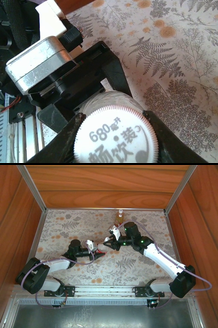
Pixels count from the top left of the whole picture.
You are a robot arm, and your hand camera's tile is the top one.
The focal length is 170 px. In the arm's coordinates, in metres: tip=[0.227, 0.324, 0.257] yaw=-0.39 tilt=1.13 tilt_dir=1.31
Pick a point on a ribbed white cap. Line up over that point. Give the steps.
Ribbed white cap: pixel (116, 137)
Spot straight below the gripper: (113, 119)
Gap right in the image ≈ 0.005 m
Gap up in the image ≈ -0.014 m
Image right, in the arm's axes = (cos(yaw), sin(yaw)) = (cos(-0.39), sin(-0.39)) = (0.925, -0.380)
Image up, in the arm's axes = (-sin(yaw), cos(yaw)) = (0.380, 0.925)
Move = gap right × image right + gap up × image up = 0.005 × (0.925, -0.380) + (-0.014) × (0.380, 0.925) = (-0.001, -0.015) m
New position = tip + move = (0.227, 0.324) + (-0.001, -0.015) = (0.226, 0.309) m
Distance to move = √((-0.001)² + (-0.015)²) = 0.015 m
Lined up already (within 0.02 m)? 0.015 < 0.02, so yes
